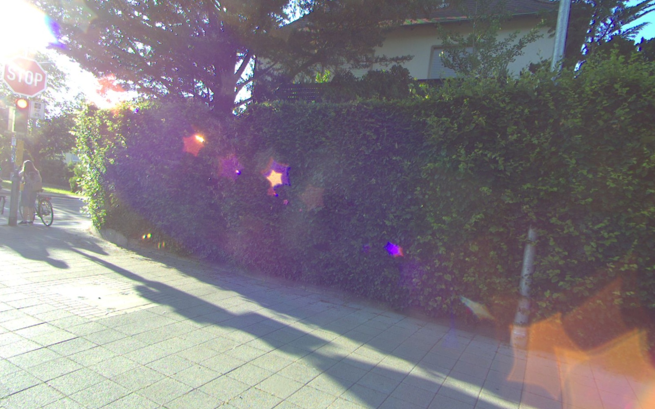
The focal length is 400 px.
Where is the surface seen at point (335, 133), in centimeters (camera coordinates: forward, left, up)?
(598, -11, 100)

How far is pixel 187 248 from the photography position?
7.56 meters

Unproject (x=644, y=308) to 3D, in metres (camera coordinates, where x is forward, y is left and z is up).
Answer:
(4.47, -3.46, -1.10)

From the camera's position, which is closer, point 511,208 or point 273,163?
point 511,208

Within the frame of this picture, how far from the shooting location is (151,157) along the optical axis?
766 cm

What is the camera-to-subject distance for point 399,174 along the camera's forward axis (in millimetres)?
5540

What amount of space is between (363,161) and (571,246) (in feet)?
8.86

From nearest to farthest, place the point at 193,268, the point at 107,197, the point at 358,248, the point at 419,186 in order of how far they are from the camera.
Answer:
1. the point at 419,186
2. the point at 358,248
3. the point at 193,268
4. the point at 107,197

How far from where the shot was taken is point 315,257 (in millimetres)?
6269

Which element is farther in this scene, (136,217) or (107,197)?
(107,197)

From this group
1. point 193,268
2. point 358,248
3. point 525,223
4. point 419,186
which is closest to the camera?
point 525,223

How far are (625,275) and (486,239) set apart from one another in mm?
1411

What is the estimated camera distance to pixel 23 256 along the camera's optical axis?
6.68 metres

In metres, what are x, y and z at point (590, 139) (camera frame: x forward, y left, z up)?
(4.47, -2.83, 0.67)

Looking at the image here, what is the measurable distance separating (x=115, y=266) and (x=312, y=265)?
331 centimetres

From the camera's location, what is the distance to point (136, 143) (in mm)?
7755

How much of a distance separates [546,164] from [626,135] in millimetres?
769

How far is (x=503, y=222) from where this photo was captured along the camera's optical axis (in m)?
4.95

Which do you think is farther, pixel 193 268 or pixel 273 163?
pixel 193 268

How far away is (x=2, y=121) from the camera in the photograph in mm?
28901

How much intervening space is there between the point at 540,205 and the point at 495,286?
1049mm

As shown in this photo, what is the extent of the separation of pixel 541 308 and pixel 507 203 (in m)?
1.20

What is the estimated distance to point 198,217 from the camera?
7.35 metres
